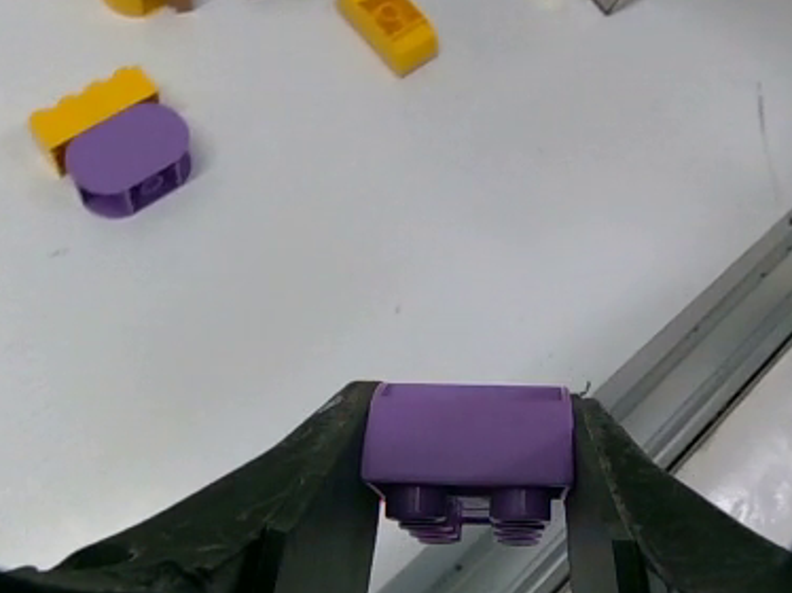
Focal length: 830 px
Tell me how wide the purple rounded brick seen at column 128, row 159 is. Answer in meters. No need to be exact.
0.06 meters
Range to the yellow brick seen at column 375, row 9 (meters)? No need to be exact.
0.51 meters
